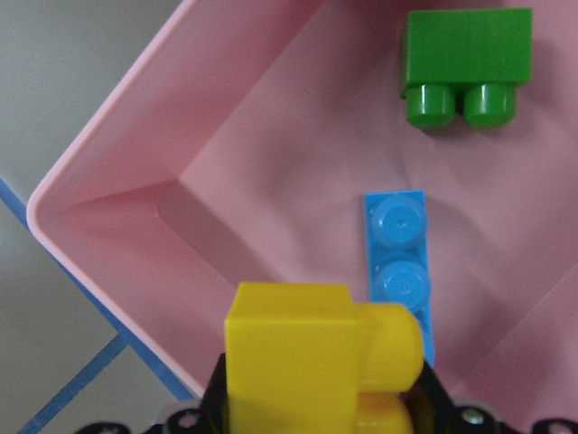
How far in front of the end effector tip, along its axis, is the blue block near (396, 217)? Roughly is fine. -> approx. 5 centimeters
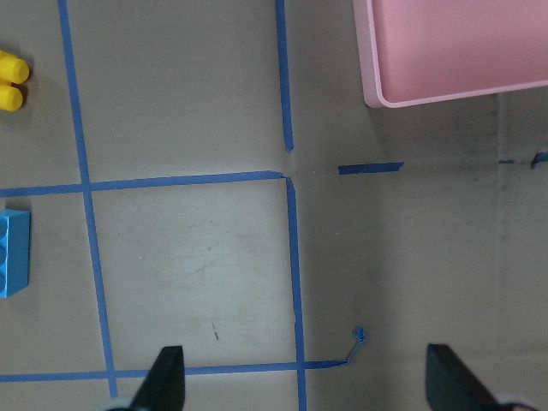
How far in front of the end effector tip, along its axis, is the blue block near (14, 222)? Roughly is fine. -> approx. 29 centimeters
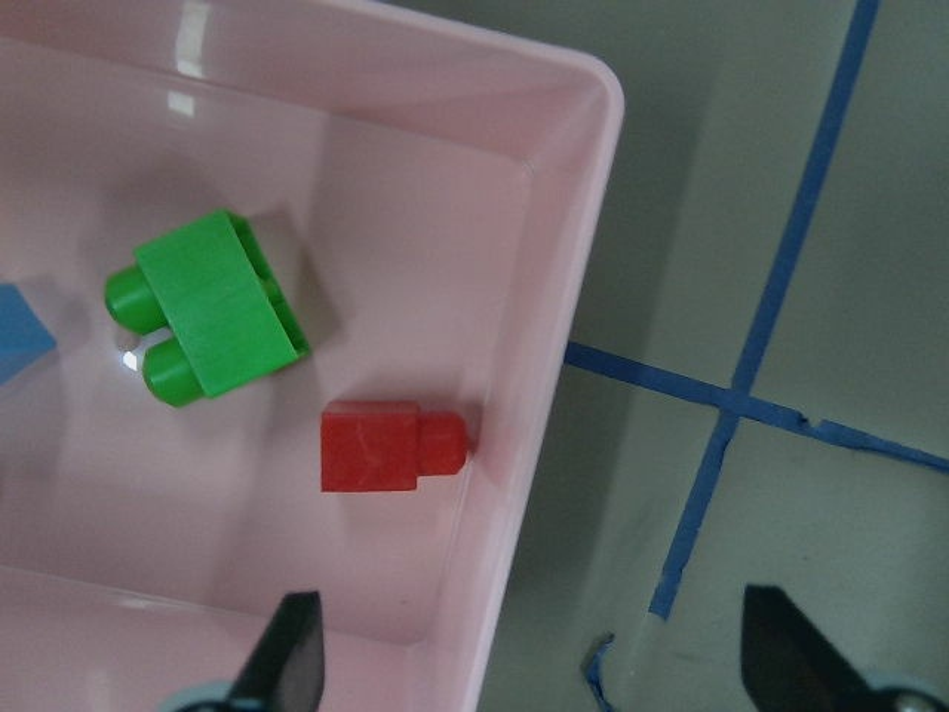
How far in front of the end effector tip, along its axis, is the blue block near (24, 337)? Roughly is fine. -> approx. 12 centimeters
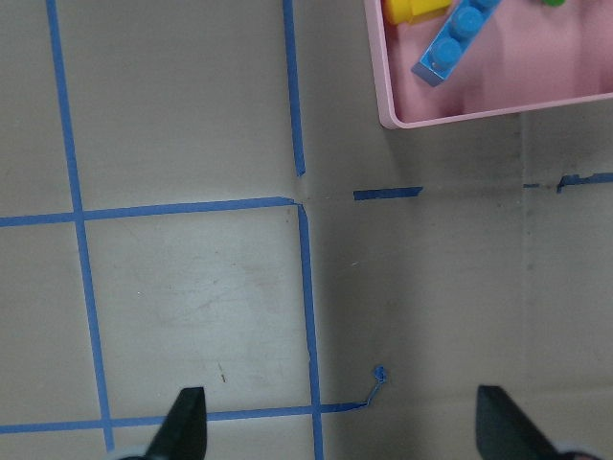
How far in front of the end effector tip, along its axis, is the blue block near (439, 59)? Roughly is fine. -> approx. 26 centimeters
